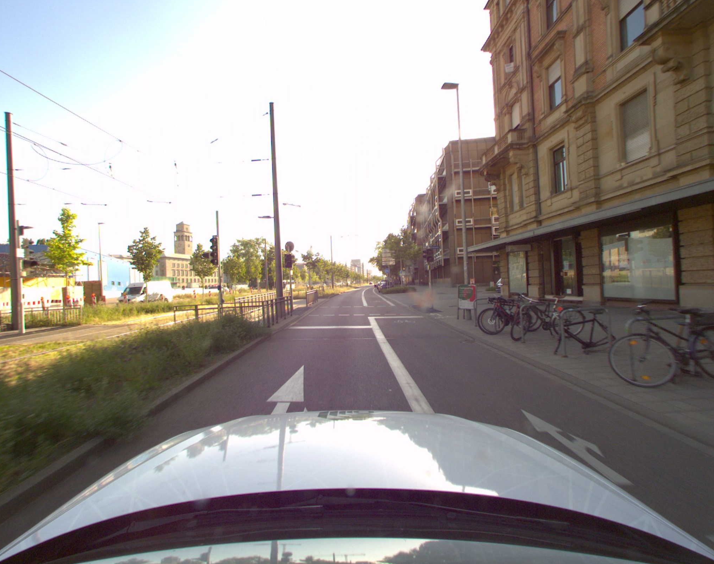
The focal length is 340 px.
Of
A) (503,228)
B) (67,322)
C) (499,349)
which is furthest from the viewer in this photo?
(503,228)

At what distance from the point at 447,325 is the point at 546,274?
956 centimetres

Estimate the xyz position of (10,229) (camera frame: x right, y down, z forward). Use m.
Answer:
(-15.74, -2.34, 14.80)

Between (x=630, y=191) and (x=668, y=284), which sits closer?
(x=668, y=284)

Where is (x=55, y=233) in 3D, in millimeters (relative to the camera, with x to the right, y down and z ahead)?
(-24534, -3923, 26697)

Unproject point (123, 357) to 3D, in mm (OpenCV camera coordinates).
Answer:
(-3960, 1265, 5615)

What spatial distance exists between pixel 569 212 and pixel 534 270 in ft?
11.8

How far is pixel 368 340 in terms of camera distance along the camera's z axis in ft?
29.5

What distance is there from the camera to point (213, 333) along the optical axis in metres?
7.61

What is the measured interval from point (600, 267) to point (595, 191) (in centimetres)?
304

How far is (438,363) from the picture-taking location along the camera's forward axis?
6383mm

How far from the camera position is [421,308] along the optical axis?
712 inches

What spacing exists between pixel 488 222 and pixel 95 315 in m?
46.9

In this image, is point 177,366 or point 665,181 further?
point 665,181

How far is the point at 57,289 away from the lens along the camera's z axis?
29.7m

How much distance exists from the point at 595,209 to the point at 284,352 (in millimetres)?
13881

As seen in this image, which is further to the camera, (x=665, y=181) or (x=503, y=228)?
(x=503, y=228)

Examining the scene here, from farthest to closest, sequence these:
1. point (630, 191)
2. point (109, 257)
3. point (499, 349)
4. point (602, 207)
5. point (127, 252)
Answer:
point (109, 257)
point (127, 252)
point (602, 207)
point (630, 191)
point (499, 349)

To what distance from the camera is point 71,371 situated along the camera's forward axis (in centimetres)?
494

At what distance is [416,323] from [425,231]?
201ft

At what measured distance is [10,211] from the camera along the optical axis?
48.5 feet

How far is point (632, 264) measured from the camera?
12652mm

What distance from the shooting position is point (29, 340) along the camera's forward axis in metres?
11.4
